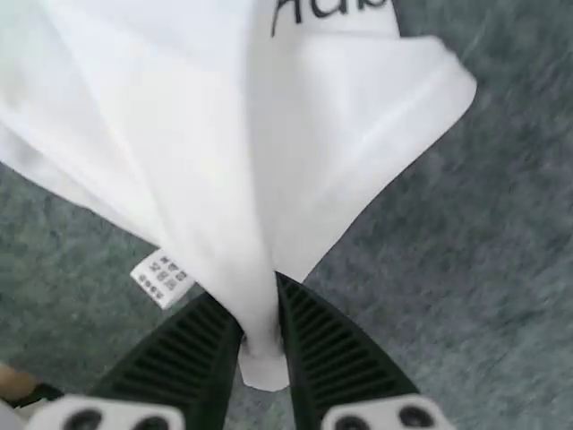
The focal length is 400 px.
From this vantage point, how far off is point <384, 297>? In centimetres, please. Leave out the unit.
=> 20.3
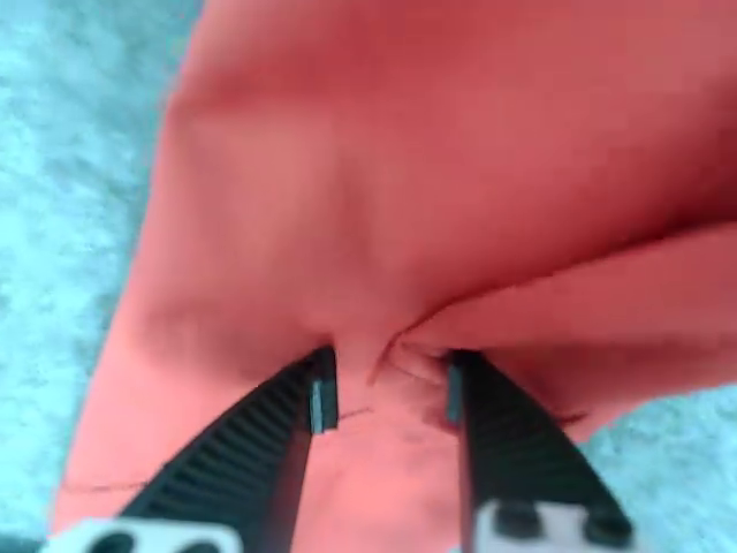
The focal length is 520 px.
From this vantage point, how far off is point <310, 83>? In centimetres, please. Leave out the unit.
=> 10.5
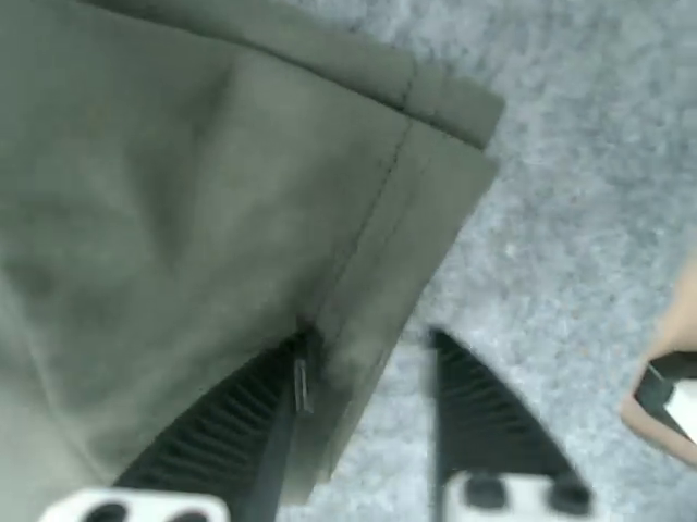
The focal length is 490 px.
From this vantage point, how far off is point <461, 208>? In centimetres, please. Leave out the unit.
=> 10.3
